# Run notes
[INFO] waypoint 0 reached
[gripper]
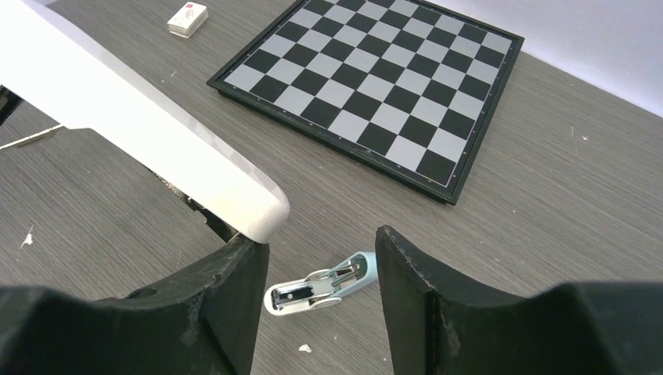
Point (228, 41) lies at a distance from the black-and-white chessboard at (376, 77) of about 216 mm.
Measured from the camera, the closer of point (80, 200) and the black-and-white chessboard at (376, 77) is point (80, 200).
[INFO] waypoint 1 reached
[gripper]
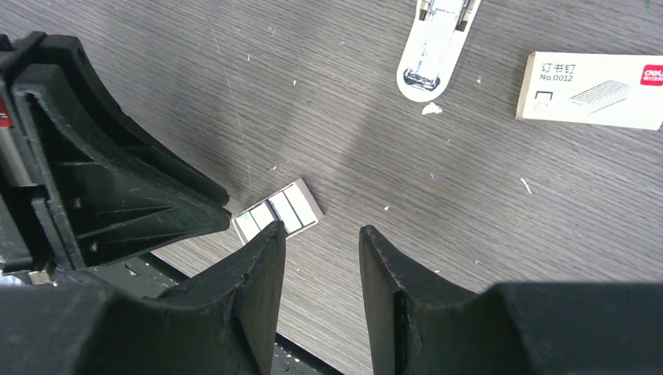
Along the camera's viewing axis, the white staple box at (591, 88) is 150 mm out.
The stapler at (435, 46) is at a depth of 167 mm.
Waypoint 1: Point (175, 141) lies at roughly 242 mm from the camera.
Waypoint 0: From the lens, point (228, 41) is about 471 mm away.
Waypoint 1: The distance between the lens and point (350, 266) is 223 mm.
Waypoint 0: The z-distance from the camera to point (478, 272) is 325 mm.
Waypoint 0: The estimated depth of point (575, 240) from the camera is 350 mm.
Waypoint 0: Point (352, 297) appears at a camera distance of 306 mm.
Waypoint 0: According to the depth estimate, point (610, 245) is 350 mm from the camera.
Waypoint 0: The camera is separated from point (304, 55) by 436 mm.
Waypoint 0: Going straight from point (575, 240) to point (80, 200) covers 509 mm.
